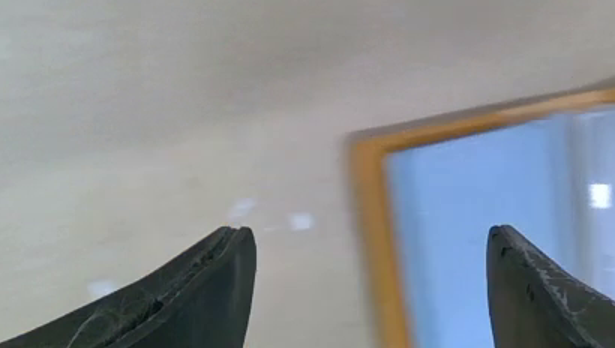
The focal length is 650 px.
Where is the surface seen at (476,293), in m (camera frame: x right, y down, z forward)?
(0.064, 0.045, 0.240)

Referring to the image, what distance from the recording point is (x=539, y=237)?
0.237 metres

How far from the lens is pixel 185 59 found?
0.213 meters

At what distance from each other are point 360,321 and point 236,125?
0.293 ft

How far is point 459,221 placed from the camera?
0.230 meters

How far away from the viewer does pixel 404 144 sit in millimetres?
225

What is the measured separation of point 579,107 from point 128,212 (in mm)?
166

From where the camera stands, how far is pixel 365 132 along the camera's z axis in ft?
0.746

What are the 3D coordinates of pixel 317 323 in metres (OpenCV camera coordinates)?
(0.005, 0.056, 0.248)

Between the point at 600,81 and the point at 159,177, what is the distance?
164 mm

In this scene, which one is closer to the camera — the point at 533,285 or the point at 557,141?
the point at 533,285

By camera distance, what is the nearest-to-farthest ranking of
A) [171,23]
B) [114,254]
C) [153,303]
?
[153,303] → [171,23] → [114,254]

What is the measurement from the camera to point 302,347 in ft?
0.820

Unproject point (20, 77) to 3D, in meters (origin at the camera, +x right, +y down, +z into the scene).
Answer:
(-0.087, -0.030, 0.210)

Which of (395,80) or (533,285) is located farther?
(395,80)

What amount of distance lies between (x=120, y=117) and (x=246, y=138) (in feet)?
0.132

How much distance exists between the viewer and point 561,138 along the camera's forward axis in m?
0.230

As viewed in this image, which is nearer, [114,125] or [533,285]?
[533,285]

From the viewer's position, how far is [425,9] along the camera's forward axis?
0.216m

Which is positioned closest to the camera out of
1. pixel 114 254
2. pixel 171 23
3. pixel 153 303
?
pixel 153 303

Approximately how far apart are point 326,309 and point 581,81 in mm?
129

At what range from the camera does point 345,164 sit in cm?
23.0

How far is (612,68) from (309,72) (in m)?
0.116
